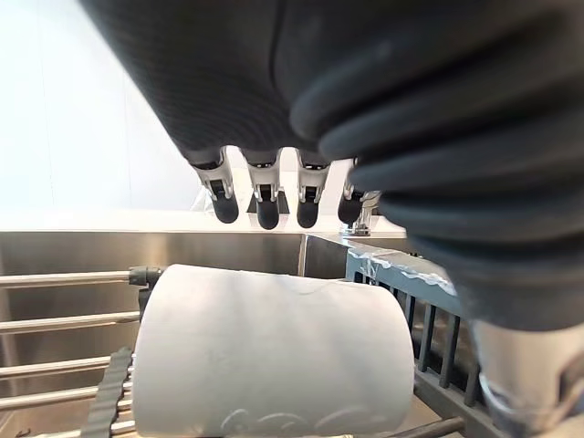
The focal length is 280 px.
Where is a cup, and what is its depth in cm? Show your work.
Pixel: (273, 356)
Edge pixels: (134, 351), (411, 351)
Apparent size = 411 - 134 = 277 px
Actual size ≈ 9.4 cm
Distance = focal length × actual size / apparent size = 280 × 9.4 / 277 = 9.5 cm
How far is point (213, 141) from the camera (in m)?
0.087
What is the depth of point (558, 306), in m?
0.058
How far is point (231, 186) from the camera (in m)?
0.156
